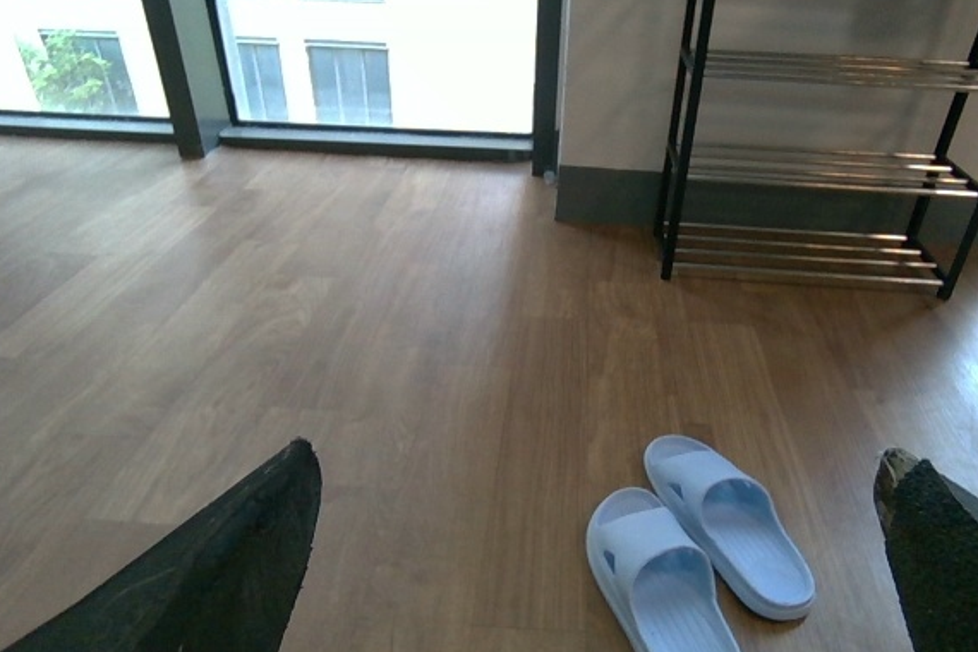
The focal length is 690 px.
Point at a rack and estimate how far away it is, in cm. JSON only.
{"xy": [836, 258], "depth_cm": 121.6}
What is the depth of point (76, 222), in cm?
131.7
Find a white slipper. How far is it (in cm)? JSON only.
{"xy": [654, 575], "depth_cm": 62.9}
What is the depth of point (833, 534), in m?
0.713
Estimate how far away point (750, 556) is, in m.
0.648
